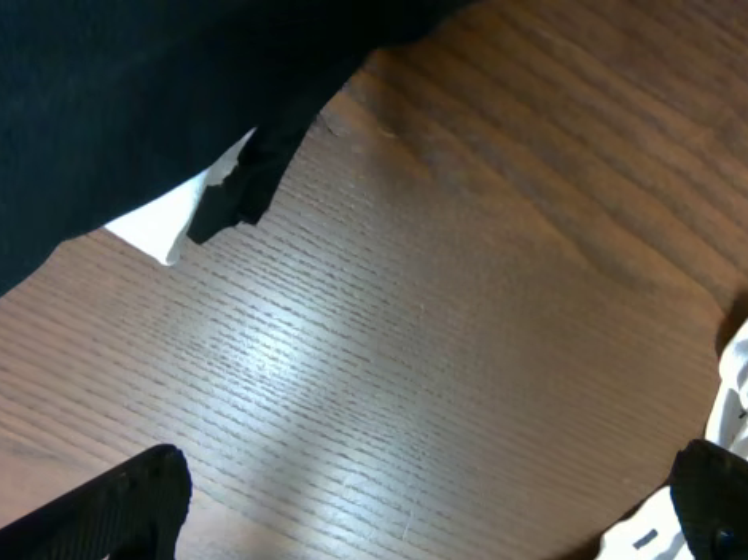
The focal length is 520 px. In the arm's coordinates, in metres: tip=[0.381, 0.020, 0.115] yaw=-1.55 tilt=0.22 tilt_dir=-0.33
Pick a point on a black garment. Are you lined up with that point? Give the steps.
Black garment: at (89, 97)
Spot straight below the gripper: (407, 292)
Gap right in the image ~ -0.066 m
Gap up in the image ~ 0.066 m
Image right, in the arm's axes = (cos(yaw), sin(yaw)) = (cos(-1.55), sin(-1.55)) = (0.021, -1.000)
Image up, in the arm's axes = (-sin(yaw), cos(yaw)) = (1.000, 0.021)
Move = gap right * image right + gap up * image up = -0.066 * (0.021, -1.000) + 0.066 * (1.000, 0.021) = (0.065, 0.067) m
New position = tip + move = (0.381, 0.020) + (0.065, 0.067) = (0.446, 0.087) m
Length of the move = sqrt(0.065**2 + 0.067**2) = 0.093 m
Lined up (within 0.02 m)? 0.093 >= 0.02, so no
